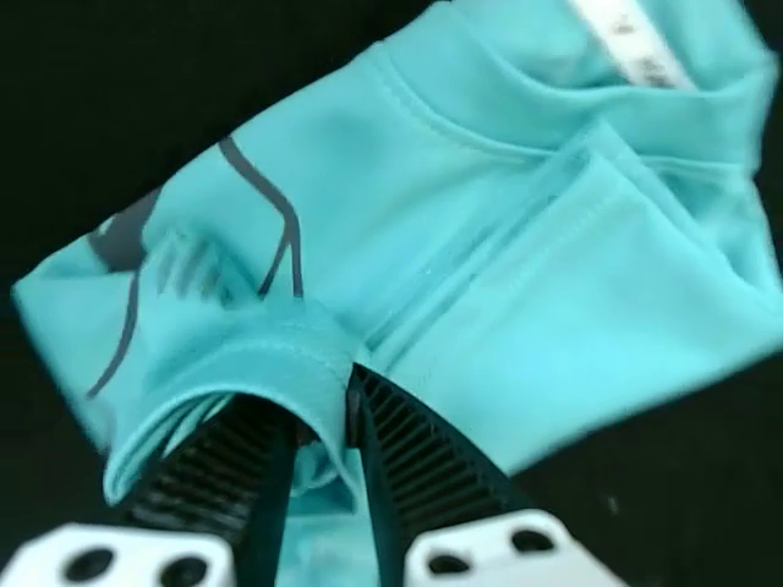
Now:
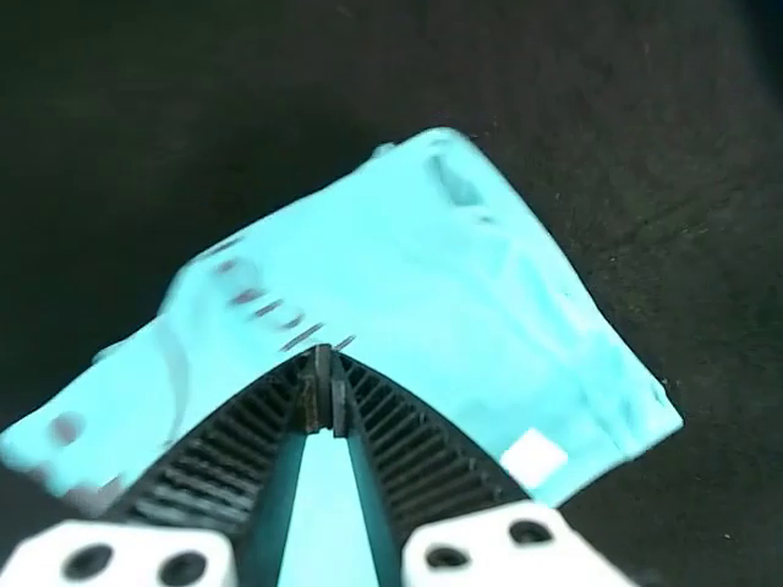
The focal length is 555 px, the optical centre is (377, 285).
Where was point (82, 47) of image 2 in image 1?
out of view
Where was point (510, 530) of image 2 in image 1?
on the gripper
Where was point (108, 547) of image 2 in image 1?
on the gripper
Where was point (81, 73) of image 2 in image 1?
out of view
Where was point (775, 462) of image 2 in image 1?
out of view
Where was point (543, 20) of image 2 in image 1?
out of view
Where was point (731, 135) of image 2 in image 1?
out of view
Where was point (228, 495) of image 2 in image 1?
on the gripper
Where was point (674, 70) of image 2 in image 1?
out of view
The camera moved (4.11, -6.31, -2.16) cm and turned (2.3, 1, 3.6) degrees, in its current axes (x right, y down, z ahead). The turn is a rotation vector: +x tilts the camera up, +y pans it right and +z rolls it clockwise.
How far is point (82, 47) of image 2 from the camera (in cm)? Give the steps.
Match in image 1: out of view, so can't triangulate
Depth by eye ~ 17.0 cm
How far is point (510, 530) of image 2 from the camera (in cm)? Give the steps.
Match in image 1: it moves with the camera, so can't triangulate
Depth by eye ~ 7.9 cm
